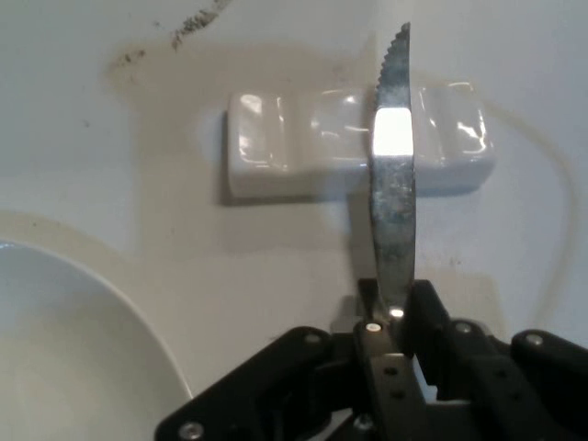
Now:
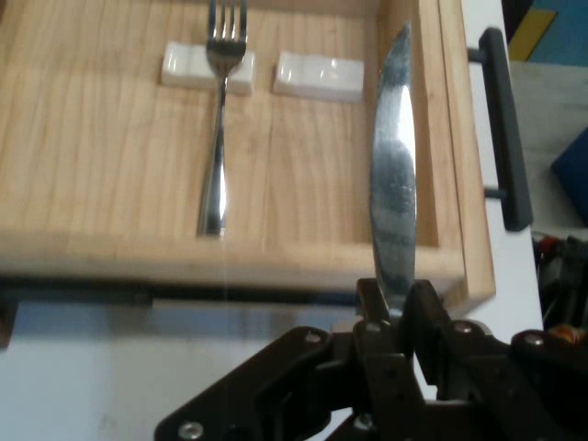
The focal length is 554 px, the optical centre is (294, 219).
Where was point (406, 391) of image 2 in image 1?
on the gripper
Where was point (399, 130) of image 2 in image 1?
moved
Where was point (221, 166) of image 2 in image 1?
out of view
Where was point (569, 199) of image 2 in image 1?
out of view
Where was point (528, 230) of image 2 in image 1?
out of view
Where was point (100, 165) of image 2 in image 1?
out of view
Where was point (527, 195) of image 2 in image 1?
out of view
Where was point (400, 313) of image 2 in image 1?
moved
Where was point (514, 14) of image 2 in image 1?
out of view
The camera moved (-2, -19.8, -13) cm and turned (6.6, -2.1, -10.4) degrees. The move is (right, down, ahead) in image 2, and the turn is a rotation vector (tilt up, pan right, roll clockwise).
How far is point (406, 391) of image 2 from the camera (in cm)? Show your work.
Match in image 1: it moves with the camera, so can't triangulate
Depth ≈ 10.7 cm
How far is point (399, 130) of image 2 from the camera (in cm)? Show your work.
Match in image 1: it moved, so can't triangulate
Depth ≈ 17.9 cm
